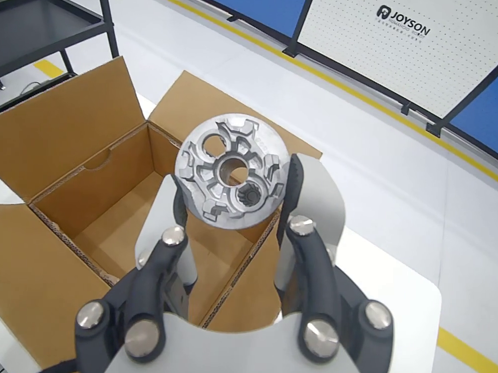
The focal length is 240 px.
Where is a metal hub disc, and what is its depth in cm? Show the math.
Pixel: (224, 204)
Edges: (223, 228), (239, 114)
Apparent size = √((239 - 223)² + (228 - 114)²) = 115 px
Actual size ≈ 6.1 cm
Depth = focal length × actual size / apparent size = 240 × 6.1 / 115 = 12.7 cm
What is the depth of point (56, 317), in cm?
23.0
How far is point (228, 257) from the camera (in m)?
0.49
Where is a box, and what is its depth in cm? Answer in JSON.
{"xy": [78, 151], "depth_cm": 36.8}
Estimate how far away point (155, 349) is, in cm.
5.9
